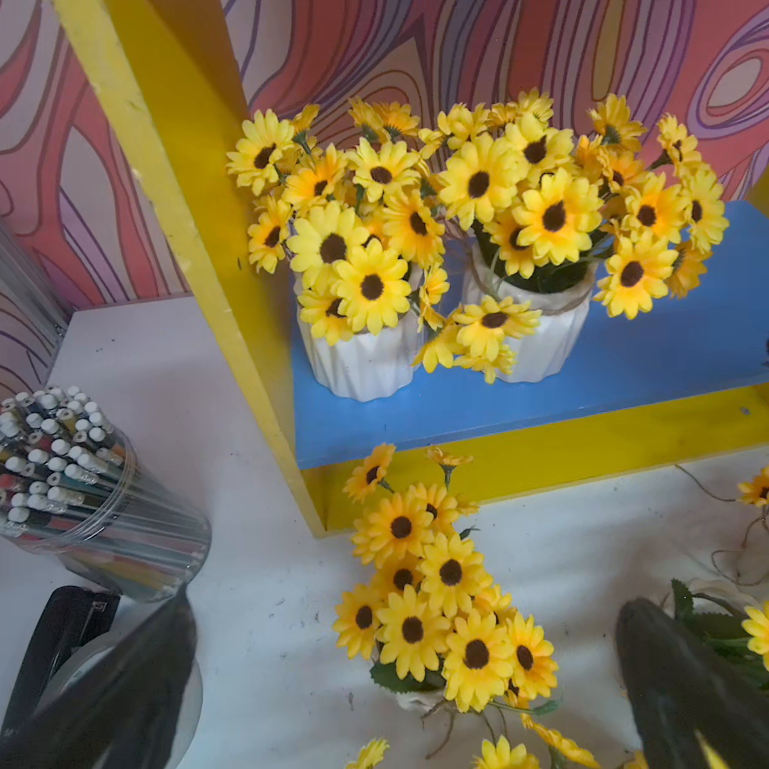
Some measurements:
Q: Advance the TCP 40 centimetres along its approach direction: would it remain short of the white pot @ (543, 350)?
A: No.
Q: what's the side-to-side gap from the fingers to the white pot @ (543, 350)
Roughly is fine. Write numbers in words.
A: Right ten centimetres.
